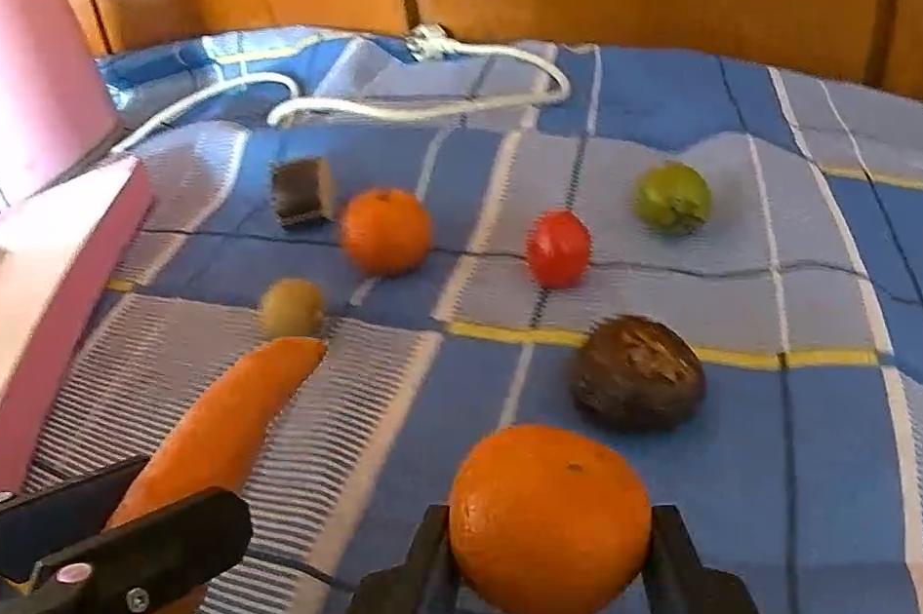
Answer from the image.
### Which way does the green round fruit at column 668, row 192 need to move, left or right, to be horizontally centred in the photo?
left

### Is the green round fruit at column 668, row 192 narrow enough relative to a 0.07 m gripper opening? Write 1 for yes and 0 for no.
1

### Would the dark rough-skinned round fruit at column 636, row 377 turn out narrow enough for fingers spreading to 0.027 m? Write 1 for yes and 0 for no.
0

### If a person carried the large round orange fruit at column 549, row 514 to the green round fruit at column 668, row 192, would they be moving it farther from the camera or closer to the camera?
farther

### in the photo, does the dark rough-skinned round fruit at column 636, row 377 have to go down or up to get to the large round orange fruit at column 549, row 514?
down

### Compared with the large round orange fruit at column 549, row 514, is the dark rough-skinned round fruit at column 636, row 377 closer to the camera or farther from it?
farther

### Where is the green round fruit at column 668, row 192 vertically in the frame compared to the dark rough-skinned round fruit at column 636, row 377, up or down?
up

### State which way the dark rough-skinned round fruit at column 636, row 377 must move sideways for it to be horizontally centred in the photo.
left

